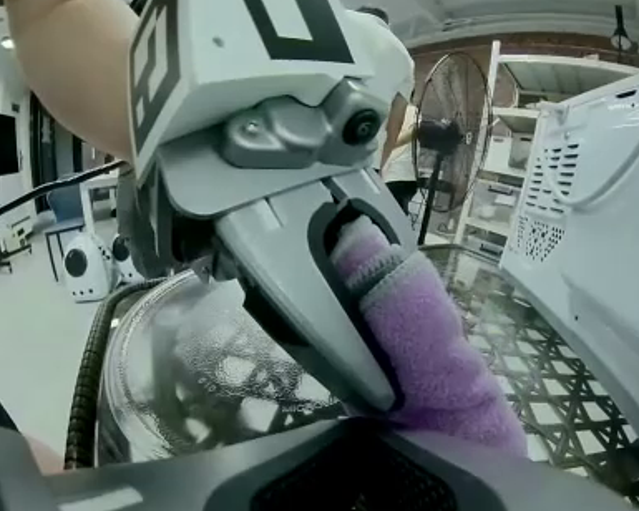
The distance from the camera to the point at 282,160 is 11.1 cm.
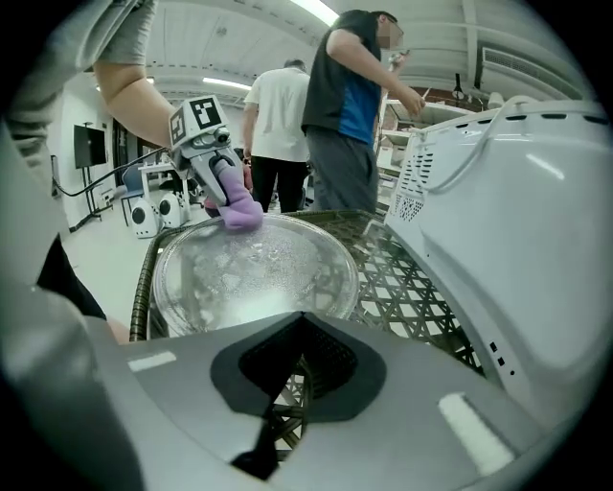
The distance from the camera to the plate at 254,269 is 17.8 cm.
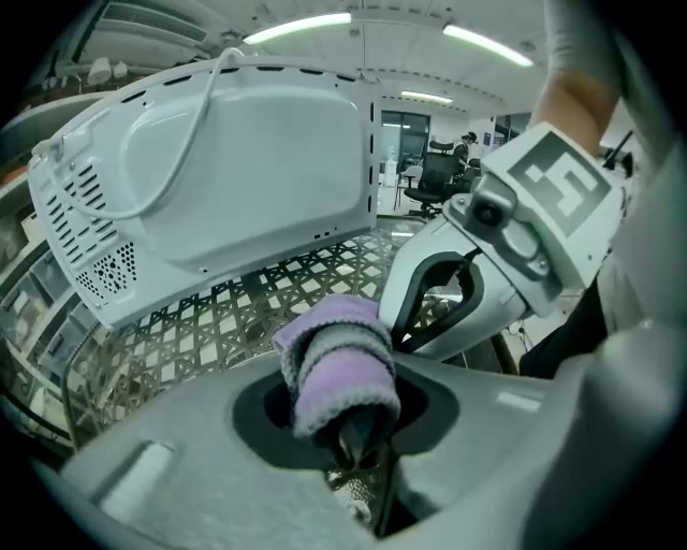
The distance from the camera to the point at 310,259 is 27.4 cm.
